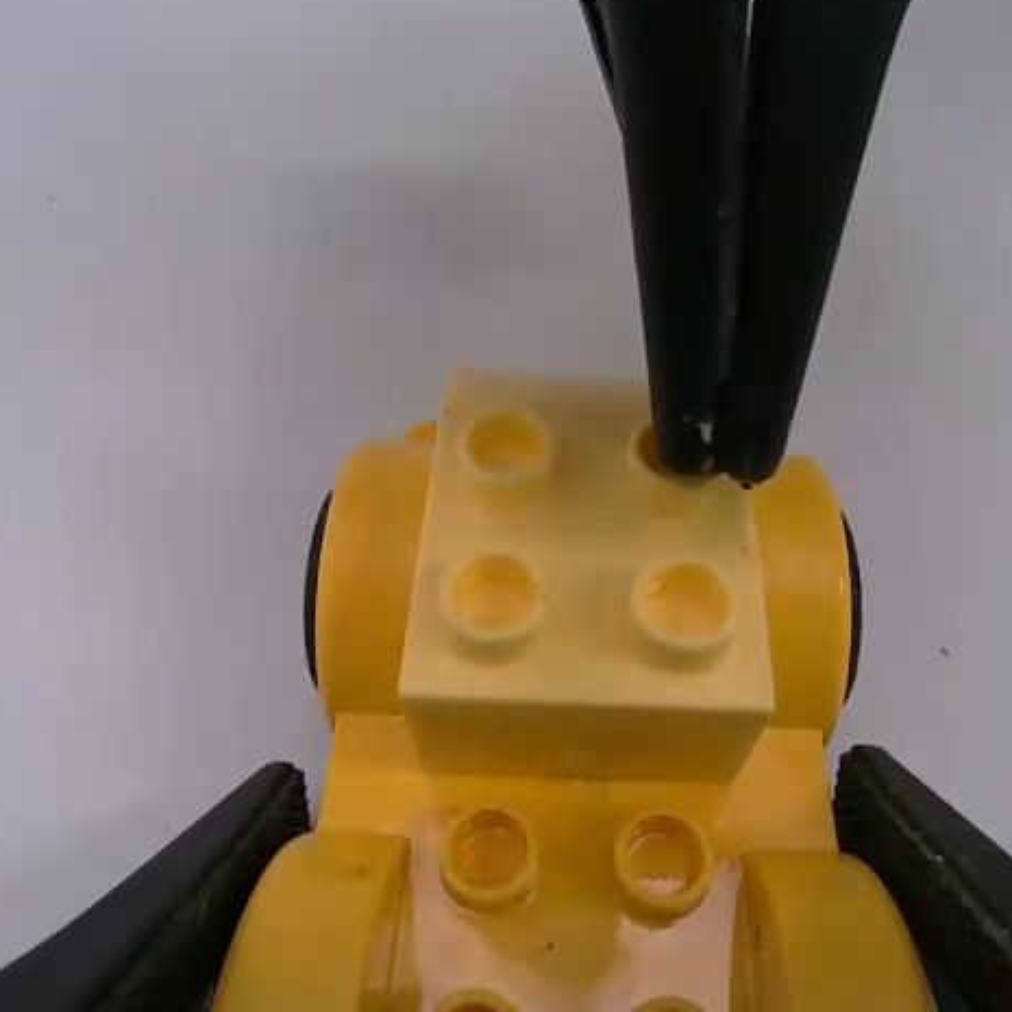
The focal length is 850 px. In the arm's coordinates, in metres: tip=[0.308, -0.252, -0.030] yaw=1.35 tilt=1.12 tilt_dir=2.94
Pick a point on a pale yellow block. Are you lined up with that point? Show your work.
Pale yellow block: pixel (588, 697)
Going straight down, the gripper lands at: (567, 806)
Error right in the picture ~ 0.003 m
Error up in the picture ~ -0.001 m
Picture right, in the arm's axes = (cos(yaw), sin(yaw)) = (cos(1.35), sin(1.35)) = (0.219, 0.976)
Picture up, in the arm's axes = (-sin(yaw), cos(yaw)) = (-0.976, 0.219)
Move = error right * picture right + error up * picture up = 0.003 * (0.219, 0.976) + (-0.001) * (-0.976, 0.219) = (0.002, 0.003) m
Goal = tip + move = (0.308, -0.252) + (0.002, 0.003) = (0.310, -0.249) m
Distance to move = sqrt(0.002**2 + 0.003**2) = 0.004 m
Lined up (within 0.02 m)? 0.004 < 0.02, so yes
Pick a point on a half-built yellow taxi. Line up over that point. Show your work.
Half-built yellow taxi: pixel (371, 601)
Going straight down, the gripper lands at: (567, 806)
Error right in the picture ~ -0.018 m
Error up in the picture ~ 0.013 m
Picture right, in the arm's axes = (cos(yaw), sin(yaw)) = (cos(1.35), sin(1.35)) = (0.219, 0.976)
Picture up, in the arm's axes = (-sin(yaw), cos(yaw)) = (-0.976, 0.219)
Move = error right * picture right + error up * picture up = -0.018 * (0.219, 0.976) + 0.013 * (-0.976, 0.219) = (-0.017, -0.015) m
Goal = tip + move = (0.308, -0.252) + (-0.017, -0.015) = (0.291, -0.267) m
Distance to move = sqrt((-0.017)**2 + (-0.015)**2) = 0.023 m
Lined up before the move (within 0.02 m)? 0.023 >= 0.02, so no
